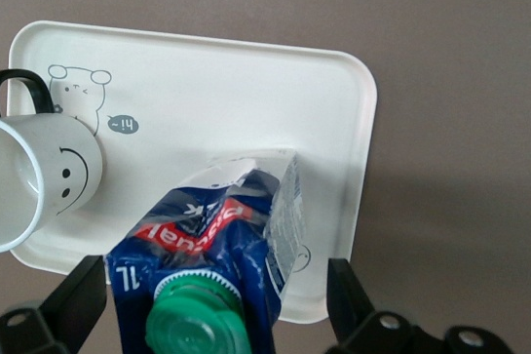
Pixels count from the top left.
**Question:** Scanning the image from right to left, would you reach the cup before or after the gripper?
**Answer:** after

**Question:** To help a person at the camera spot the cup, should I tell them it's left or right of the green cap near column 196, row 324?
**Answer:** left

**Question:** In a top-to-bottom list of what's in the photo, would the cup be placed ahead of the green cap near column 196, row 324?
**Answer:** yes

